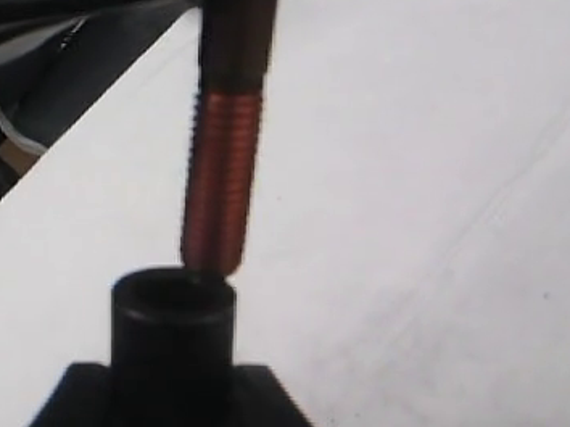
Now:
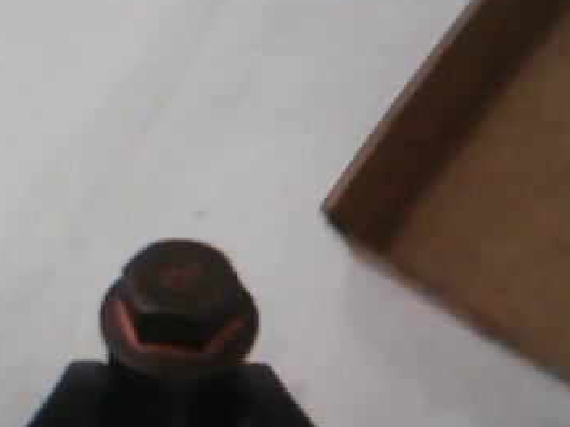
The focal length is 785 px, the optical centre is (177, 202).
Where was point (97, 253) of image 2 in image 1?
[461, 290]
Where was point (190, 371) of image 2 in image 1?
moved
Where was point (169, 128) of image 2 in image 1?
[541, 184]
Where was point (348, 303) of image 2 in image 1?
out of view
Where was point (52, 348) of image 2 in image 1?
[413, 370]
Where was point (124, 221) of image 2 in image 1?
[491, 264]
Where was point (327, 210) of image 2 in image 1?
out of view
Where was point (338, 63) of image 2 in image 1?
out of view
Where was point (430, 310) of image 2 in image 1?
out of view
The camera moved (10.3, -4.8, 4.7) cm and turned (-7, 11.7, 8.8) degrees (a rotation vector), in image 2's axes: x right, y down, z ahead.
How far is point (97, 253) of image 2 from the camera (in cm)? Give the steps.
Match in image 1: (461, 290)
Lens distortion: small
With the camera's turn undone = (461, 290) rotated by (7, -11.7, -8.8) degrees = (292, 162)
Parallax in x = 292 − 97 = 195 px
Pixels from centre = 292 − 177 = 115 px
Depth = (focal length × move right − pixels from centre × move ahead) / parallax = (785 × 10.3 − 115 × 4.7) / 195 = (8085.5 − 540.5) / 195 = 7545 / 195 = 38.7 cm
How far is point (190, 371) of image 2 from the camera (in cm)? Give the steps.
Match in image 1: it moved, so can't triangulate
Depth ≈ 10.1 cm
